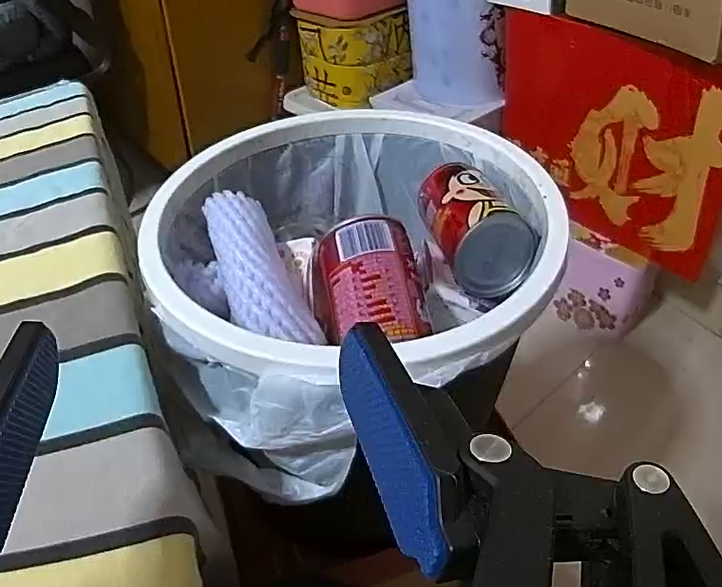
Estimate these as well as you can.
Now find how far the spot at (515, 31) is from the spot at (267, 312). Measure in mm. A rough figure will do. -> 693 mm
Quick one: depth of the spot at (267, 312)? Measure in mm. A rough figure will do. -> 278 mm
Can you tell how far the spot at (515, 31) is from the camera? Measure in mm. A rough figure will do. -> 784 mm
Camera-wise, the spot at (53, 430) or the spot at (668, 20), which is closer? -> The spot at (53, 430)
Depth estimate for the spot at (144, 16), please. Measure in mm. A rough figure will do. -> 934 mm
